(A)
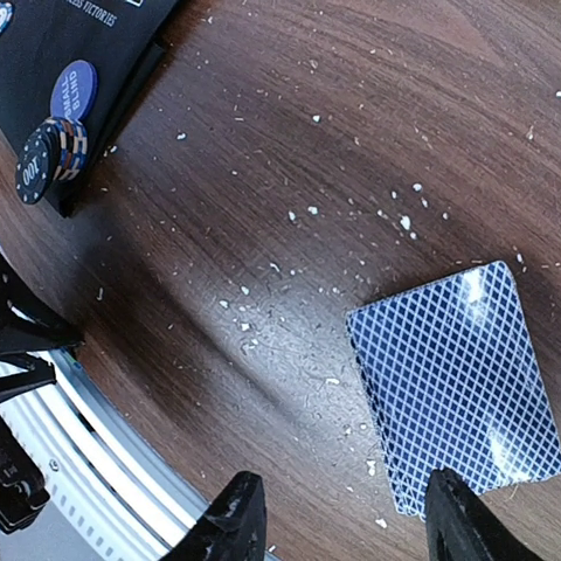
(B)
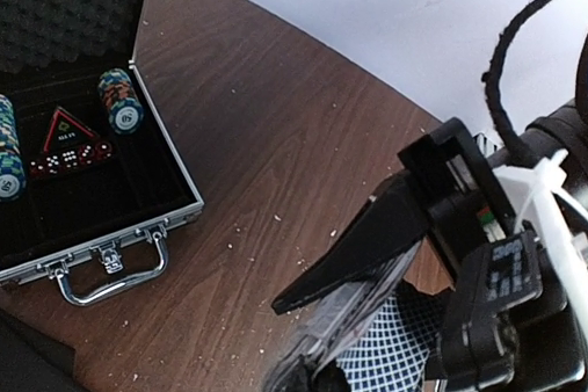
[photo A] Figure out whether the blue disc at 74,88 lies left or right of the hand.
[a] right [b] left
[b]
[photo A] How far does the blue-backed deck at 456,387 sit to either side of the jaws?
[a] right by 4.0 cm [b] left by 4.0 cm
[a]
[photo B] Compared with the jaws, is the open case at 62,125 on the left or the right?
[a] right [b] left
[b]
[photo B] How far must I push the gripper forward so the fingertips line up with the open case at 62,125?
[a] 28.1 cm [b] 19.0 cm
[a]
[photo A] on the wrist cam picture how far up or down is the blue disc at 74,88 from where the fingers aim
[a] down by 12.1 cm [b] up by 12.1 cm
[b]
